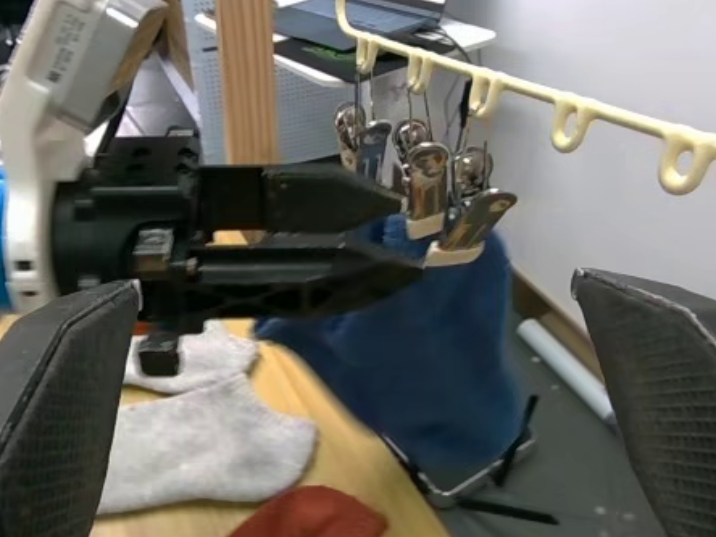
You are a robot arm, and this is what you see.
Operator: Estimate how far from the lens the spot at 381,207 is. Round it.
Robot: 22 centimeters
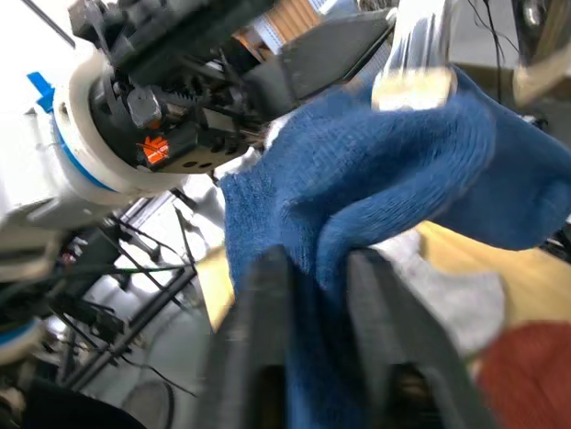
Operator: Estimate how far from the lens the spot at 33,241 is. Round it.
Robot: 19 centimeters
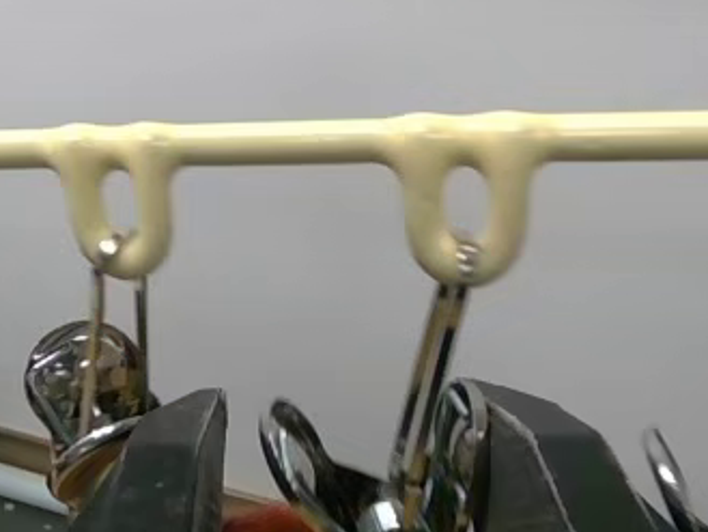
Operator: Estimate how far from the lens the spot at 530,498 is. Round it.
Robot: 8 centimeters
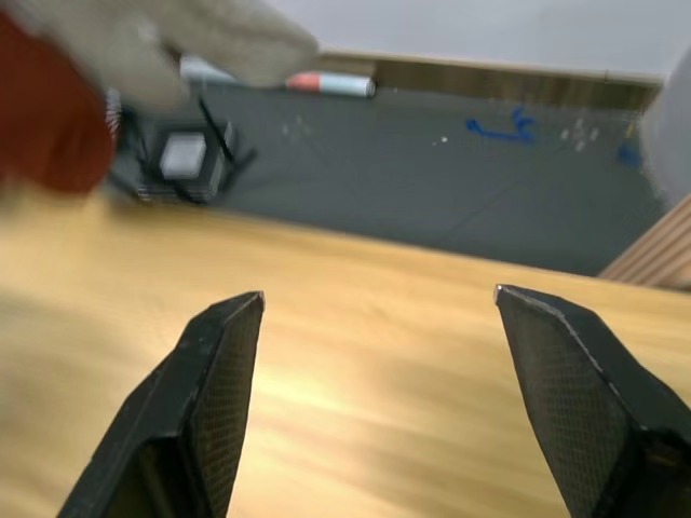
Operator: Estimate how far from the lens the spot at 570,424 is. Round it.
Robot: 7 centimeters
